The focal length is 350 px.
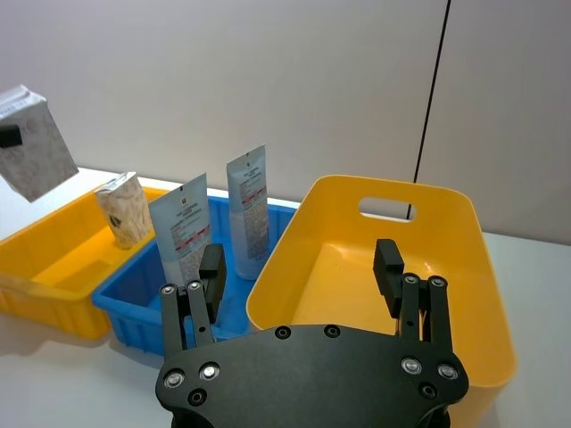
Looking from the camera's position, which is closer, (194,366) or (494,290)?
(194,366)

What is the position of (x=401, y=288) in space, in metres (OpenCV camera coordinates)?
(0.049, 0.033, 0.151)

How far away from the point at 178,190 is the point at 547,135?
44.9 centimetres

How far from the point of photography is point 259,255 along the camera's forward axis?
45.2 cm

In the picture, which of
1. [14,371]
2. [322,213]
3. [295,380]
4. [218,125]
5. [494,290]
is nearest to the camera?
[295,380]

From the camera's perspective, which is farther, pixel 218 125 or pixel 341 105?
pixel 218 125

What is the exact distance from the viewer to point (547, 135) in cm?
43.8

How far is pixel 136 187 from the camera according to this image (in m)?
0.489

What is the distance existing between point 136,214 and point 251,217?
0.619 ft

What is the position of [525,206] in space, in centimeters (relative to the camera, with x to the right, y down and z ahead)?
(33.9, -0.8, 49.5)

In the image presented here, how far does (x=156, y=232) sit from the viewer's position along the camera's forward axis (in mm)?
305

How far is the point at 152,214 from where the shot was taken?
29.5 centimetres

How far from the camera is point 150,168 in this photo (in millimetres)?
744

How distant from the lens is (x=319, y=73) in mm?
515

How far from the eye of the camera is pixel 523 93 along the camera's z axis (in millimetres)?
427

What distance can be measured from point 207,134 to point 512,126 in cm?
48.6

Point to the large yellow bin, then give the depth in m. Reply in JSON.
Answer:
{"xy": [433, 241], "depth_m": 0.450}

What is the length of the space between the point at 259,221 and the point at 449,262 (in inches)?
9.40
